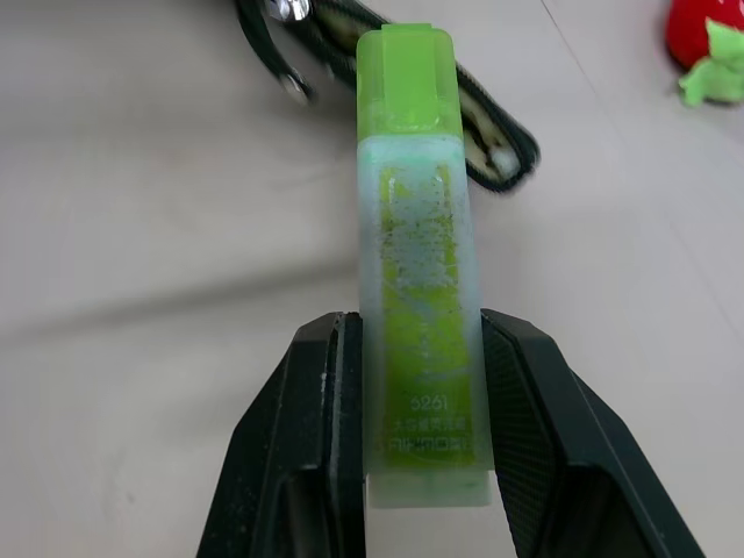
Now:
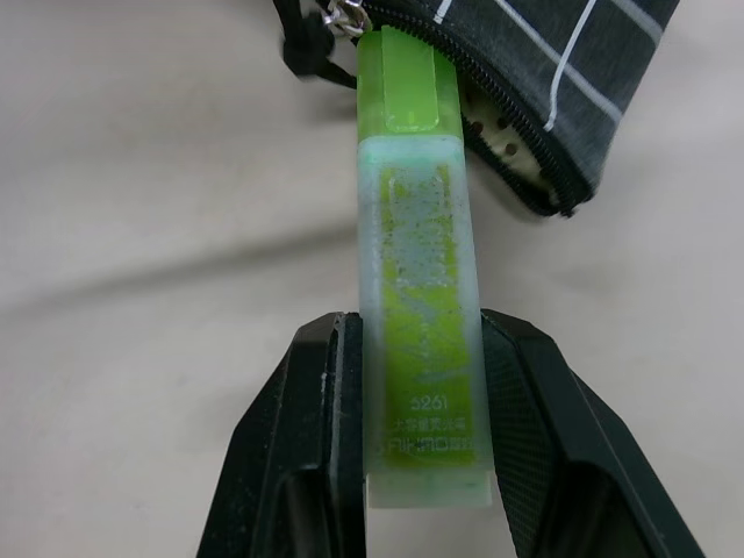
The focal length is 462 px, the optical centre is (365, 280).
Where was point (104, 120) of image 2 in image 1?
[58, 105]
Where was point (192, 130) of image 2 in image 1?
[134, 120]
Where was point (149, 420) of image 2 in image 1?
[88, 338]
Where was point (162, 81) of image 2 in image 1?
[110, 80]
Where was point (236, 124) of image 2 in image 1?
[171, 119]
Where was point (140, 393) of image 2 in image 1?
[81, 318]
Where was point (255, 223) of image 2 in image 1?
[183, 195]
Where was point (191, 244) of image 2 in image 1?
[129, 207]
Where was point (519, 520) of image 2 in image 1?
on the gripper
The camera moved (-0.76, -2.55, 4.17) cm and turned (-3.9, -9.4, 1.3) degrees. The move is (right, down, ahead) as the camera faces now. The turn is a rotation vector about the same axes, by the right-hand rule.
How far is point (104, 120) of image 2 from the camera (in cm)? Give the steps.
In image 1: (58, 105)
Lens distortion: small
Corrected for the turn = (58, 105) rotated by (3.9, 9.4, -1.3) degrees = (147, 91)
Parallax in x = 147 - 104 = 43 px
Pixels from centre = 147 - 365 = -218 px
Depth = (focal length * move right - pixels from centre * move ahead) / parallax = (462 * (-0.76) - (-218) * 4.17) / 43 = (-351.12 - (-909.06)) / 43 = 557.94 / 43 = 13.0 cm
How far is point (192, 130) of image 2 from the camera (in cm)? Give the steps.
In image 1: (134, 120)
Lens distortion: small
Corrected for the turn = (134, 120) rotated by (3.9, 9.4, -1.3) degrees = (214, 100)
Parallax in y = 100 - 130 = -30 px
Pixels from centre = 100 - 280 = -180 px
Depth = (focal length * move down - pixels from centre * move ahead) / parallax = (462 * (-2.55) - (-180) * 4.17) / (-30) = (-1178.1 - (-750.6)) / (-30) = -427.5 / (-30) = 14.2 cm
